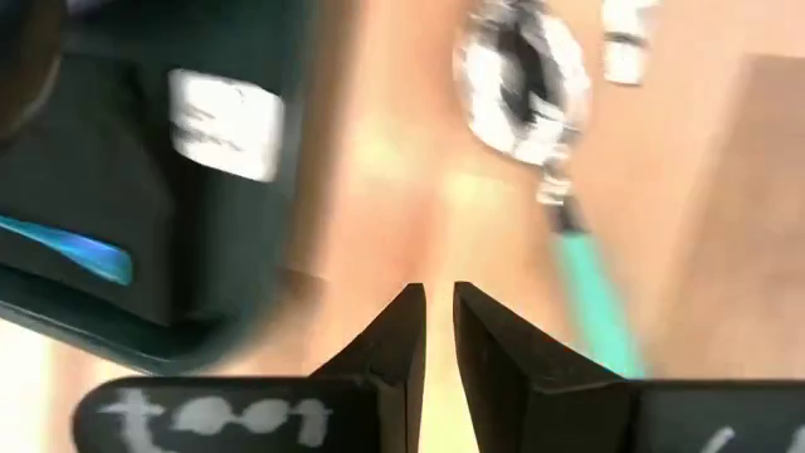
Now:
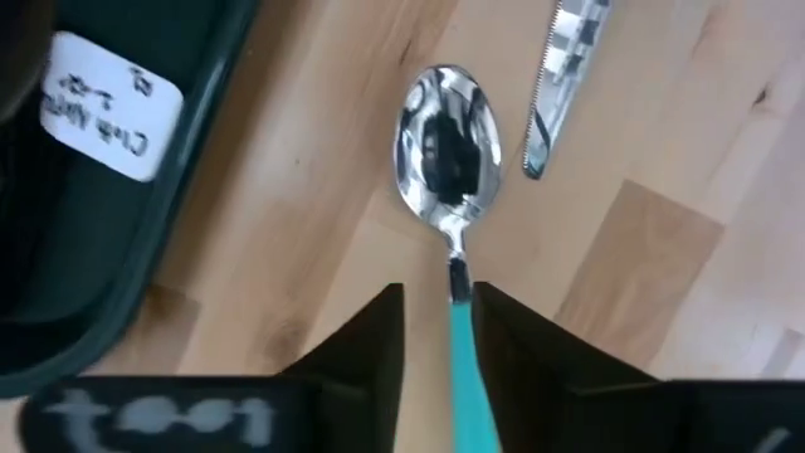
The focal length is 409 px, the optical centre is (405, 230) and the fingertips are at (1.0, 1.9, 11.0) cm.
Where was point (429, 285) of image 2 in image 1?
[535, 226]
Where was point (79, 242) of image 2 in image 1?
[226, 242]
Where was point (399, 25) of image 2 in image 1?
out of view
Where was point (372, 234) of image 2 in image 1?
[469, 188]
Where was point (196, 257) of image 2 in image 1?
[315, 240]
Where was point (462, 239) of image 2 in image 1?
[563, 168]
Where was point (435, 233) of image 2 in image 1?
[531, 169]
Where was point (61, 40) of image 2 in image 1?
[172, 78]
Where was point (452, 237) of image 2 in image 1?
[550, 168]
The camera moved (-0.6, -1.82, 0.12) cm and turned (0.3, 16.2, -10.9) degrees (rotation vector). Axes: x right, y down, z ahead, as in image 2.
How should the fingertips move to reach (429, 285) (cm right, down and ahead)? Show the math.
Same point in image 1: (535, 226)
Lens distortion: small
With the camera's turn undone = (535, 226) rotated by (-0.3, -16.2, 10.9) degrees = (414, 241)
Shift in y = 241 − 285 = -44 px
Pixels from centre = 241 − 230 = 11 px
Depth = (focal length × move down − pixels from centre × move ahead) ÷ shift = (409 × (-1.82) − 11 × 0.12) ÷ (-44) = (-744.38 − 1.32) ÷ (-44) = -745.7 ÷ (-44) = 16.9 cm
Right of the camera = (x − centre x) × depth ÷ focal length = (429 − 405) × 16.9 ÷ 409 = 1.0 cm
Down from the camera = (y − centre y) × depth ÷ focal length = (285 − 230) × 16.9 ÷ 409 = 2.3 cm
Offset = (right, down, depth) − fingertips = (1.0, 2.3, 16.9) − (1.0, 1.9, 11.0) = (0.0, 0.4, 5.9) cm
Between the fingers? no
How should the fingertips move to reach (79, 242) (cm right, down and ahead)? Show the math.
Same point in image 1: (226, 242)
Lens distortion: small
With the camera's turn undone = (226, 242) rotated by (-0.3, -16.2, 10.9) degrees = (66, 194)
Shift in y = 194 − 242 = -48 px
Pixels from centre = 194 − 230 = -36 px
Depth = (focal length × move down − pixels from centre × move ahead) ÷ shift = (409 × (-1.82) − (-36) × 0.12) ÷ (-48) = (-744.38 − (-4.32)) ÷ (-48) = -740.06 ÷ (-48) = 15.4 cm
Right of the camera ≈ -12.5 cm
Down from the camera ≈ 0.4 cm
Offset = (right, down, depth) − fingertips = (-12.5, 0.4, 15.4) − (1.0, 1.9, 11.0) = (-13.5, -1.5, 4.4) cm
Between the fingers? no
